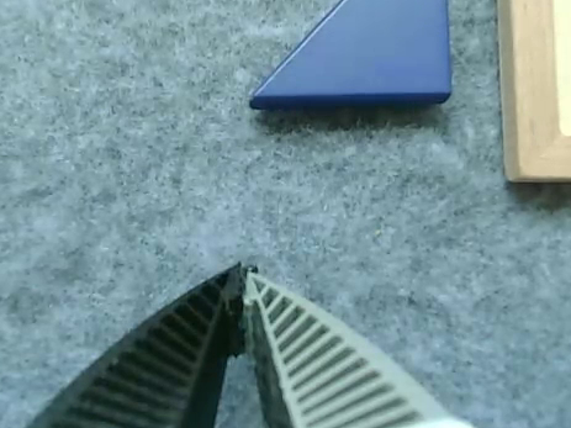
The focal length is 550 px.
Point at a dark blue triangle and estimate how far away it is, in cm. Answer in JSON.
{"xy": [375, 36], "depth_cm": 12.9}
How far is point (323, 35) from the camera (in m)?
0.13
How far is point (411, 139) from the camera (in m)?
0.14
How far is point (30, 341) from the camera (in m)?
0.14
